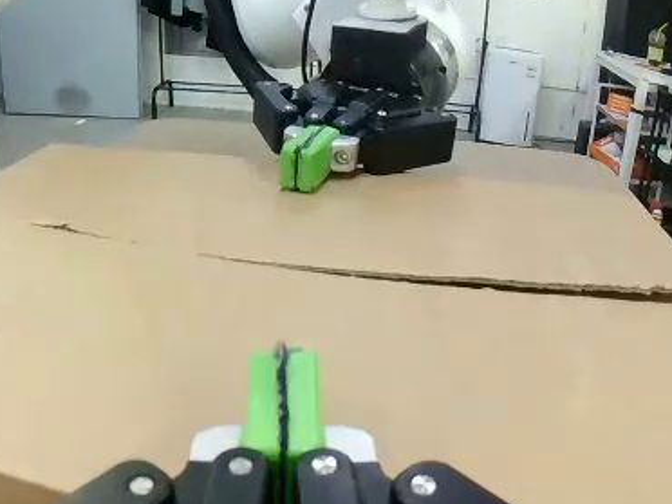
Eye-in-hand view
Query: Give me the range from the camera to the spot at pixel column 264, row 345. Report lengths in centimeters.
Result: The camera is 19.7 cm from the spot at pixel column 264, row 345.
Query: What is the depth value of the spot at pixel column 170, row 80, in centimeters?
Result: Close to 423.9 cm.
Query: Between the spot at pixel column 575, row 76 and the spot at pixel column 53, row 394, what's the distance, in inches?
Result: I get 172.6 in.
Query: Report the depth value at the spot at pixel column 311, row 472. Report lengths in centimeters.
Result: It's 10.7 cm away.
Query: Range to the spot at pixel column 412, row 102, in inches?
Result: 15.0 in, roughly.
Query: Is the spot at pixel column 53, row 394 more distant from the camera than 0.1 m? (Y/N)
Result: Y.
